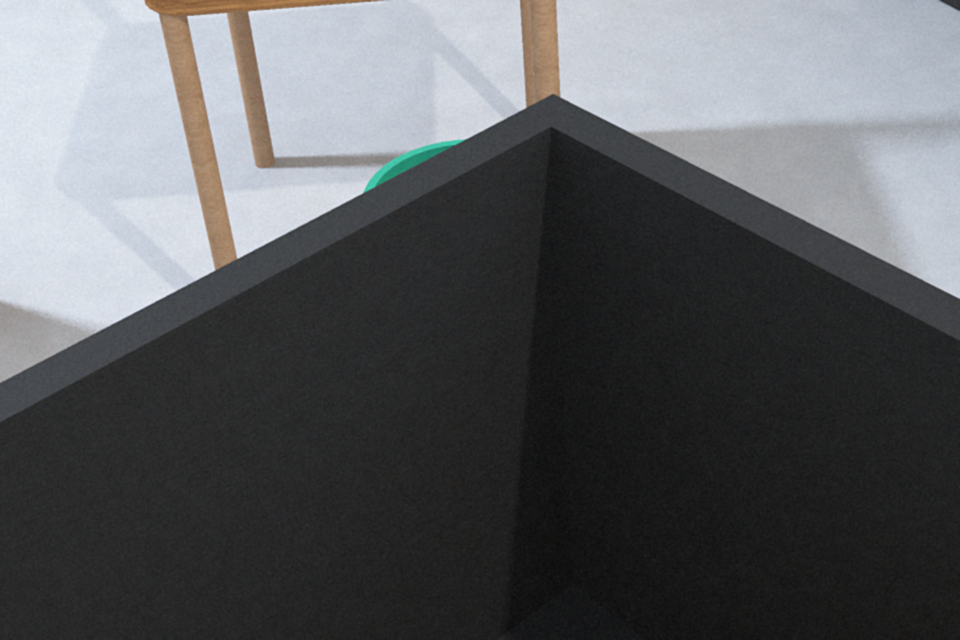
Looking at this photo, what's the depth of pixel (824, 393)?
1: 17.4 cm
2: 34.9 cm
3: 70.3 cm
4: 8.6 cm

2

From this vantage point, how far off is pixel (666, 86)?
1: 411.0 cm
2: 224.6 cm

2

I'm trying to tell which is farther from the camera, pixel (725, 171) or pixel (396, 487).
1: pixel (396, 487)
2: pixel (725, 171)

2

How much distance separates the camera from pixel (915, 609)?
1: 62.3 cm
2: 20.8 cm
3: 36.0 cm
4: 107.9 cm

3

